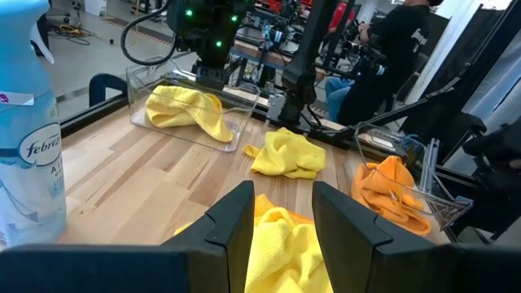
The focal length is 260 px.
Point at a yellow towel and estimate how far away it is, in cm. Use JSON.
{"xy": [180, 106], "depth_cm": 50.6}
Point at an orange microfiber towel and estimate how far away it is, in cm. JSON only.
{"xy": [384, 195], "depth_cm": 49.5}
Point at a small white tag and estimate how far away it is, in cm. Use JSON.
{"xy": [17, 98], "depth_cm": 19.7}
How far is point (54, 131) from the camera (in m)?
0.232
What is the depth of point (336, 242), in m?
0.079
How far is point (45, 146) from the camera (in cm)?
22.9
